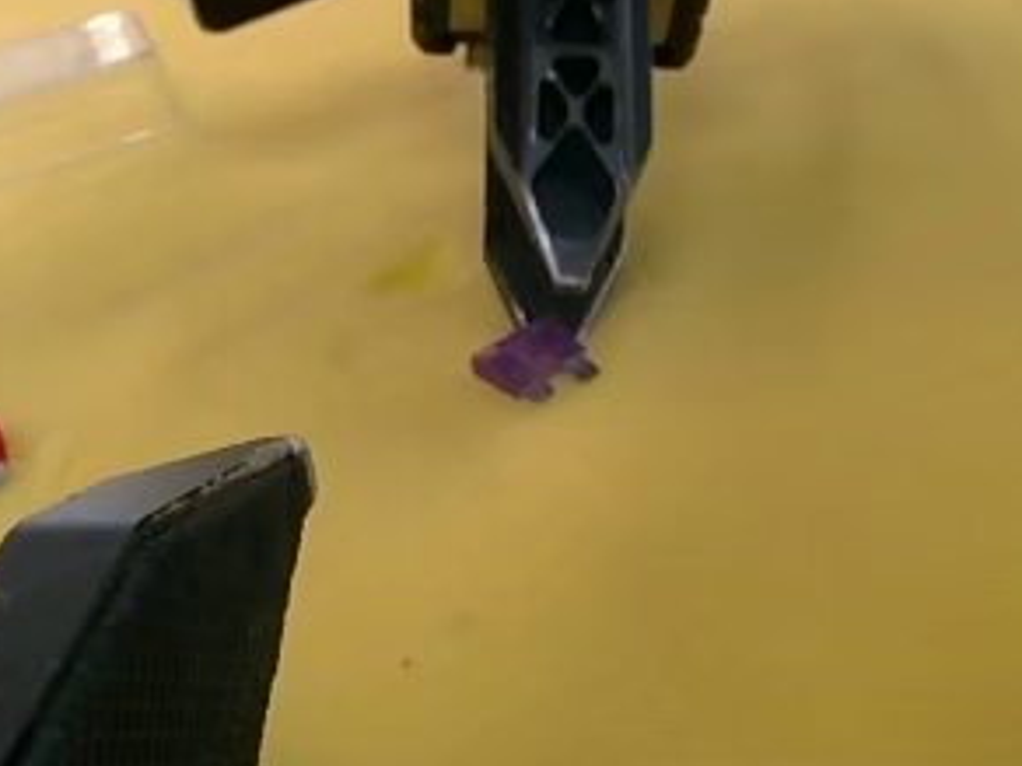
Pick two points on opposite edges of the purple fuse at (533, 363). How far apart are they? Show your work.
Actual span ≈ 1.8 cm
Opposite edges: (489, 384), (578, 343)
Span in the image = √((578 − 489)² + (384 − 343)²) = 98 px
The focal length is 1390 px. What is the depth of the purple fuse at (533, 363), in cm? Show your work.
Distance = focal length × actual span ÷ span in the image = 1390 × 1.8 ÷ 98 = 25.5 cm
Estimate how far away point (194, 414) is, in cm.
26.4
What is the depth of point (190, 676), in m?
0.08
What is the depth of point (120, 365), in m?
0.28
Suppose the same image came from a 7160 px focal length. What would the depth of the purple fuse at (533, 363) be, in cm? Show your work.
Distance = focal length × actual span ÷ span in the image = 7160 × 1.8 ÷ 98 = 131.5 cm
